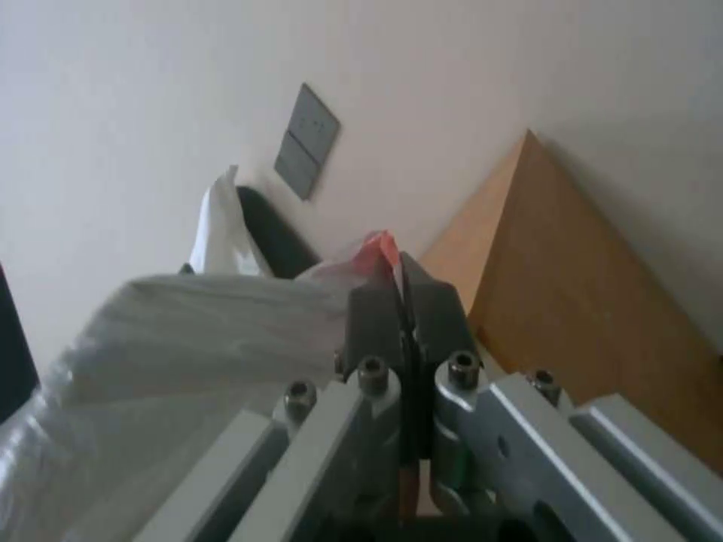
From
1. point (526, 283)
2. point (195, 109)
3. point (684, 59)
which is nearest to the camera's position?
point (526, 283)

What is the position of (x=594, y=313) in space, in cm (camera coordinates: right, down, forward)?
(26.0, 3.6, 40.5)

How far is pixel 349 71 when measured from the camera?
62.0 cm

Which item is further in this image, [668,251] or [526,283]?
[668,251]

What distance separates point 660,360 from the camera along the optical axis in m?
0.44

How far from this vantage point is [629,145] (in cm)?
48.2

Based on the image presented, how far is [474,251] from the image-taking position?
0.40 metres

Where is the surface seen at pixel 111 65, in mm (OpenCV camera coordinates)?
(-606, -374, 881)

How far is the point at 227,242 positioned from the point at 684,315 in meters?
0.83

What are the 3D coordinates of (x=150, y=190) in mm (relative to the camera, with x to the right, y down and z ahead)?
(-602, -171, 1036)

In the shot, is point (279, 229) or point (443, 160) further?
point (279, 229)

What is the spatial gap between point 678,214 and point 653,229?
0.102 ft

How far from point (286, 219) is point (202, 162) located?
0.800 ft

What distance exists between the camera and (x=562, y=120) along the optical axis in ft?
1.66

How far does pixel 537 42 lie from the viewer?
1.573 feet

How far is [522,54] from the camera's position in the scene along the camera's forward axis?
49.3cm

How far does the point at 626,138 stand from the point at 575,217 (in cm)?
10.5

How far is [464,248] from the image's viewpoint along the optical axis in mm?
442

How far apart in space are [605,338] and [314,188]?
0.55 meters

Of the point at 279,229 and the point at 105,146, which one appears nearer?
the point at 279,229

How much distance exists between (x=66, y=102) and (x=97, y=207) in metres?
0.28

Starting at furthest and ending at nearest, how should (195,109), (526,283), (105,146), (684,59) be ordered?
(105,146) → (195,109) → (684,59) → (526,283)

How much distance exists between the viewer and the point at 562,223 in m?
0.45
